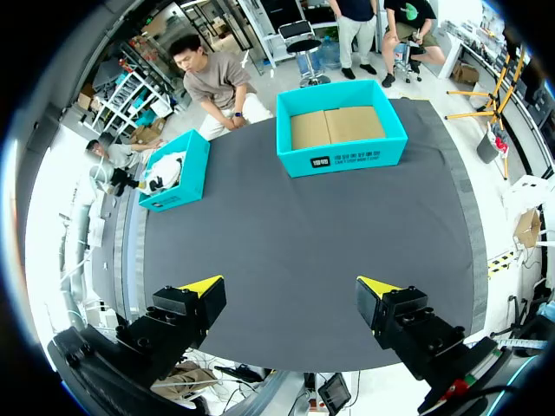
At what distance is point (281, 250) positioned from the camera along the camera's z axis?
0.553m

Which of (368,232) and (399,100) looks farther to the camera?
(399,100)

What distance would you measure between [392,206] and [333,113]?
429 millimetres

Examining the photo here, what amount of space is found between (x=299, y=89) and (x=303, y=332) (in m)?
0.810

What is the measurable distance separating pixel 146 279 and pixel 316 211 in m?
0.962

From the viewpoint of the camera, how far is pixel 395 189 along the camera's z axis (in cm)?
50.2

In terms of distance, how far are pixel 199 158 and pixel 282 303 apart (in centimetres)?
67.5

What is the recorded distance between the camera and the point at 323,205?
0.553 metres

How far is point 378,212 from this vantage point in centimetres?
49.9

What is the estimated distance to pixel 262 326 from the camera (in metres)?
0.501

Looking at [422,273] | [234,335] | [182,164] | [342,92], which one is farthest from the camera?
[182,164]

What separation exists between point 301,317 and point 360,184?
0.447m

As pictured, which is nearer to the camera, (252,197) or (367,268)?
(367,268)

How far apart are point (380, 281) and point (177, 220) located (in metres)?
0.843

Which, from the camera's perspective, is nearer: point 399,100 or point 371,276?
point 371,276

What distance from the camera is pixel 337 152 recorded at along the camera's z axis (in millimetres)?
470

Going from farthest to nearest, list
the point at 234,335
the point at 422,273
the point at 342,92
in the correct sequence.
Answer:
the point at 342,92 → the point at 234,335 → the point at 422,273

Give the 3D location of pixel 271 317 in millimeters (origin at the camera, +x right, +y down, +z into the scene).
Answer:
(-61, 327, 502)

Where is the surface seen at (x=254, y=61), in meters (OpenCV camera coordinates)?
(-0.606, -2.504, 2.169)

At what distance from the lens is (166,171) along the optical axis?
632mm

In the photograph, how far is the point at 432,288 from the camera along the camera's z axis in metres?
0.388

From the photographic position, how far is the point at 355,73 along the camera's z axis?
1.702 metres

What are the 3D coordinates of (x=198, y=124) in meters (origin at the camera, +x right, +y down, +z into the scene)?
(-1.391, -1.329, 2.227)
